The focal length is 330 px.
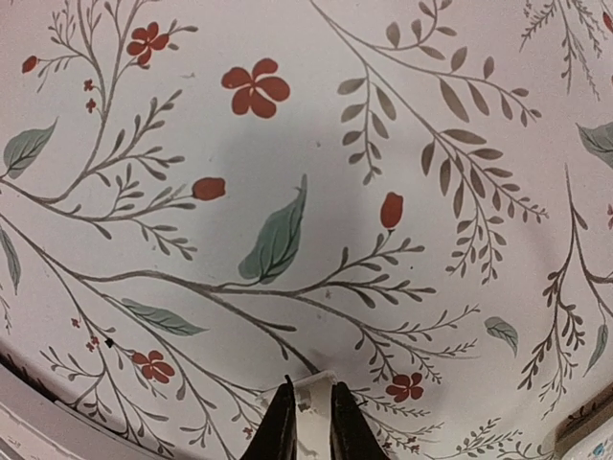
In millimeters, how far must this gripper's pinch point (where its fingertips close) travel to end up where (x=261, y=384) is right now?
18

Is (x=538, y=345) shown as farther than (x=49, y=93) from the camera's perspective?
Yes

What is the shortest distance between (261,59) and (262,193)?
0.035 m

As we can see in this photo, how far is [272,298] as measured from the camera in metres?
0.092

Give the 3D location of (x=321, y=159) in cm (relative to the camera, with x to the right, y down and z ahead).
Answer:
(0.3, -1.7, 8.2)

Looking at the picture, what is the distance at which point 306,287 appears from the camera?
0.091 metres

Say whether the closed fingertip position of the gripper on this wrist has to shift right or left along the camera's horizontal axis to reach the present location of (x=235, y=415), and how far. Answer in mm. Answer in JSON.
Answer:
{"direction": "left", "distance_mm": 28}

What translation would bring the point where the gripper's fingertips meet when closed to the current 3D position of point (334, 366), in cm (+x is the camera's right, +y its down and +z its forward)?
(0.7, -0.8, 0.4)

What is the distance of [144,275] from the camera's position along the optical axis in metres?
0.090

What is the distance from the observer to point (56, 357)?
100 millimetres

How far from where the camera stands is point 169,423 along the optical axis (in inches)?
4.16

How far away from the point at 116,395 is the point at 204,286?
0.227 ft

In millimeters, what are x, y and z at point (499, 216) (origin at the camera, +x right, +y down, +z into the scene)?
(57, -3, 86)

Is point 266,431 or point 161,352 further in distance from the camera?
point 161,352

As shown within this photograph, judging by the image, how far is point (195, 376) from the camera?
0.325 feet

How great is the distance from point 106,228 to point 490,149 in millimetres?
116

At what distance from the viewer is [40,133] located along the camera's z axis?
0.079 metres

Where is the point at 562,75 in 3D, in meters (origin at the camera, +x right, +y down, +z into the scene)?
(0.082, -0.049, 0.075)

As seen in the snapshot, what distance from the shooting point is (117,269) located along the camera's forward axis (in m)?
0.090

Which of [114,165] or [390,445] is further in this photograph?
[390,445]

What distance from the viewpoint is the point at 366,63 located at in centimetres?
7.6

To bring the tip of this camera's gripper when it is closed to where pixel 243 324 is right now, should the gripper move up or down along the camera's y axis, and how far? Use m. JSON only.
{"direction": "up", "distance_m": 0.023}

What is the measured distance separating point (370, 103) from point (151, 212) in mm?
67

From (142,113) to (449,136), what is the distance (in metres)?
0.085
